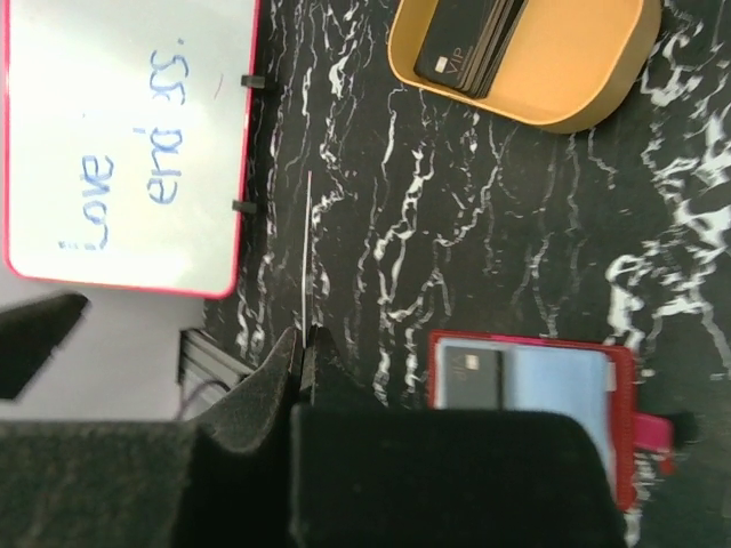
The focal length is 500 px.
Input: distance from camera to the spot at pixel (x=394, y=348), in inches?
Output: 18.4 inches
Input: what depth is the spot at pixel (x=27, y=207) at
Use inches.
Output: 23.3 inches
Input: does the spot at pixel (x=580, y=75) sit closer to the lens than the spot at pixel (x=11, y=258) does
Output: yes
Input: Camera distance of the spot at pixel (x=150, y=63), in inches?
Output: 22.9 inches
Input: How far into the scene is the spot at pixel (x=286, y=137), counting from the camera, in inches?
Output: 23.2 inches
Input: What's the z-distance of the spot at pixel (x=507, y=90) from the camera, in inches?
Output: 14.9 inches
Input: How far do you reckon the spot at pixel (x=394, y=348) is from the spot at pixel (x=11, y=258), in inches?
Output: 19.9 inches
